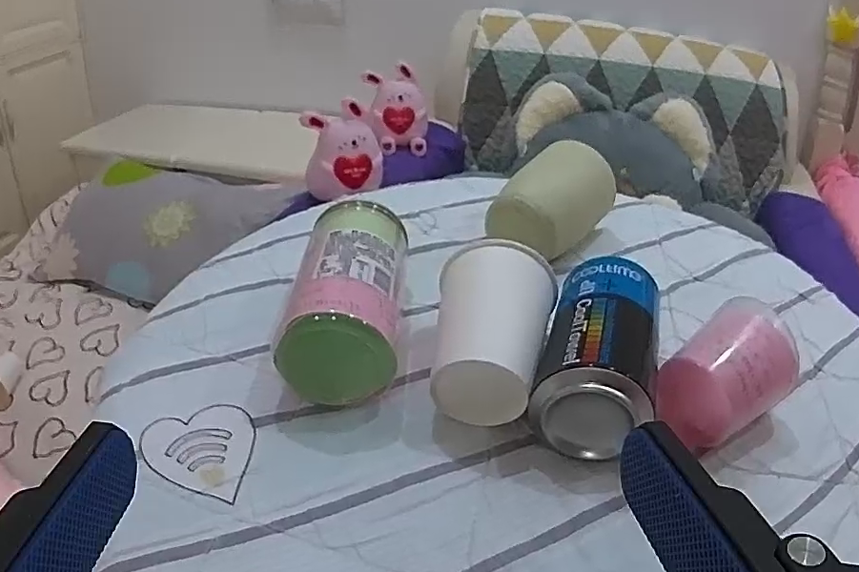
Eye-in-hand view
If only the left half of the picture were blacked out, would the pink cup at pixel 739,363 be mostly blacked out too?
no
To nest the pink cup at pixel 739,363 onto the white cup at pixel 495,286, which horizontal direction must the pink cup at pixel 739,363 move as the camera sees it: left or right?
left
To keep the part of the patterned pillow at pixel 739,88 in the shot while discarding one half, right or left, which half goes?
left
